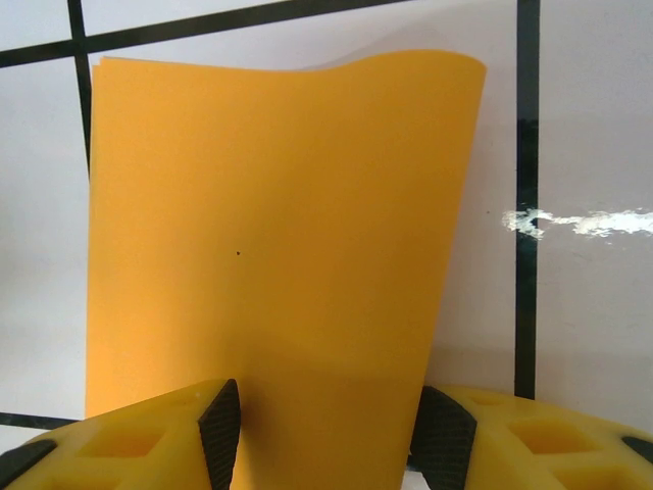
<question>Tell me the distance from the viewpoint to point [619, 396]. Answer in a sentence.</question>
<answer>Its depth is about 7.4cm.</answer>
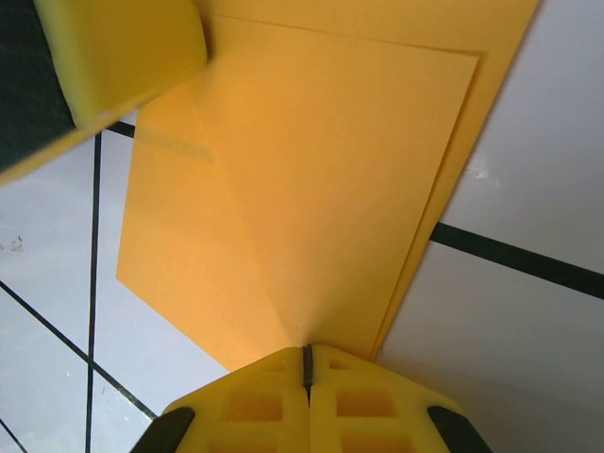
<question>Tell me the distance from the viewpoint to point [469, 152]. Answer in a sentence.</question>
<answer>Its depth is about 6.8cm.</answer>
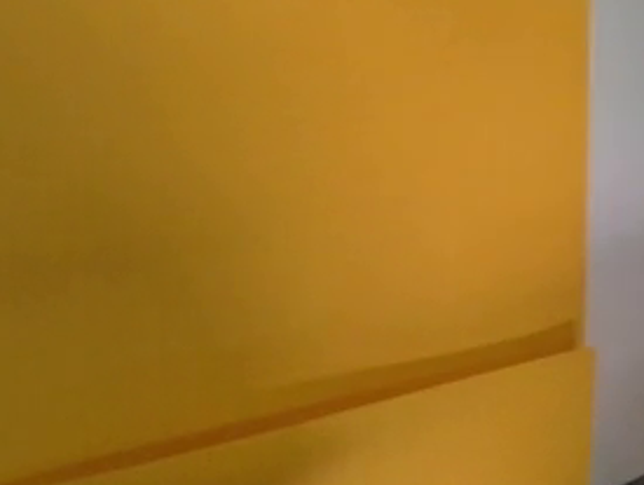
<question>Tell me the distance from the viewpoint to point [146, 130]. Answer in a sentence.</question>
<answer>Its depth is about 10.4cm.</answer>
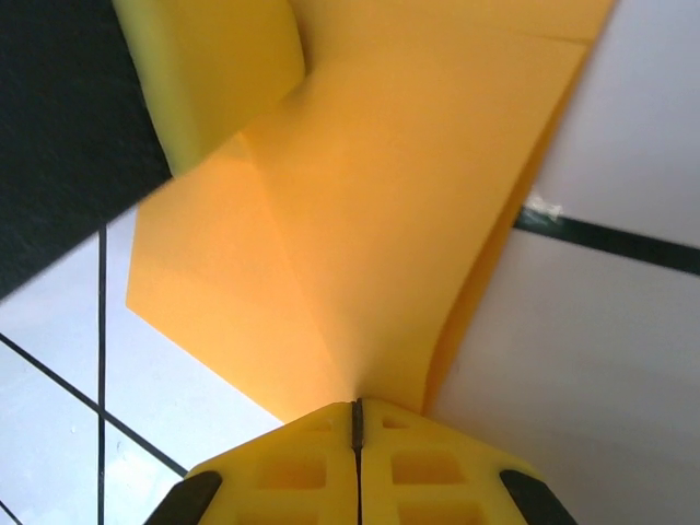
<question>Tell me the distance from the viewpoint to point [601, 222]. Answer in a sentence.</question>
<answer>Its depth is about 6.7cm.</answer>
